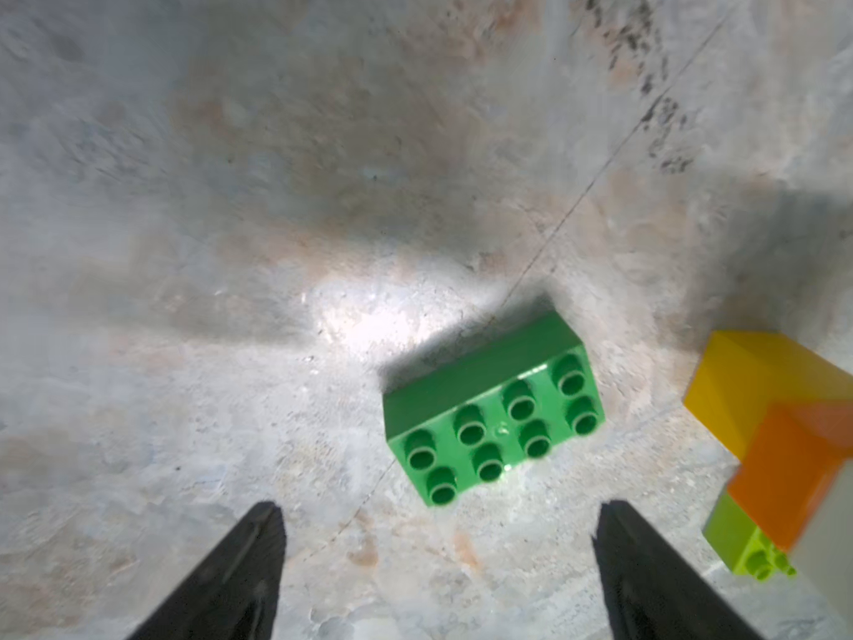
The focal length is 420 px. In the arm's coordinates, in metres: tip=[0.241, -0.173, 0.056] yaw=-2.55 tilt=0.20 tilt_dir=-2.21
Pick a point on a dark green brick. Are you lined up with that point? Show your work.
Dark green brick: pixel (491, 412)
Spot straight below the gripper: (421, 423)
Gap right in the image ≈ 0.021 m
Gap up in the image ≈ 0.001 m
Image right, in the arm's axes = (cos(yaw), sin(yaw)) = (cos(-2.55), sin(-2.55)) = (-0.830, -0.558)
Image up, in the arm's axes = (-sin(yaw), cos(yaw)) = (0.558, -0.830)
Move = gap right × image right + gap up × image up = 0.021 × (-0.830, -0.558) + 0.001 × (0.558, -0.830) = (-0.017, -0.013) m
Goal = tip + move = (0.241, -0.173) + (-0.017, -0.013) = (0.224, -0.186) m
Distance to move = √((-0.017)² + (-0.013)²) = 0.021 m
Lined up (within 0.02 m)? 0.021 ≥ 0.02, so no
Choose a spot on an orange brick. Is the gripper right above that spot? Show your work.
Orange brick: pixel (807, 435)
Spot straight below the gripper: (421, 423)
Gap right in the image ≈ 0.092 m
Gap up in the image ≈ 0.010 m, after correcting for the viewing angle (in raw pixels, the point is below the landing spot)
Image right, in the arm's axes = (cos(yaw), sin(yaw)) = (cos(-2.55), sin(-2.55)) = (-0.830, -0.558)
Image up, in the arm's axes = (-sin(yaw), cos(yaw)) = (0.558, -0.830)
Move = gap right × image right + gap up × image up = 0.092 × (-0.830, -0.558) + 0.010 × (0.558, -0.830) = (-0.071, -0.060) m
Goal = tip + move = (0.241, -0.173) + (-0.071, -0.060) = (0.170, -0.233) m
Distance to move = √((-0.071)² + (-0.060)²) = 0.093 m
Lined up (within 0.02 m)? 0.093 ≥ 0.02, so no
